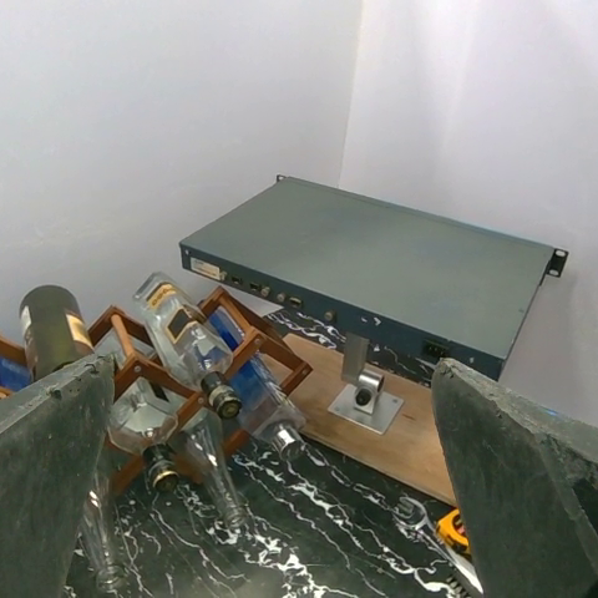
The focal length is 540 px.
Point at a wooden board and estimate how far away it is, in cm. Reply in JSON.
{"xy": [400, 451], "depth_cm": 83.1}
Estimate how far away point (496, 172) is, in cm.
87.7
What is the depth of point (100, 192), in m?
0.80
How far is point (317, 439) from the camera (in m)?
0.85
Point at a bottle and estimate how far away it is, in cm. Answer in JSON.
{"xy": [194, 354], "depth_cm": 63.1}
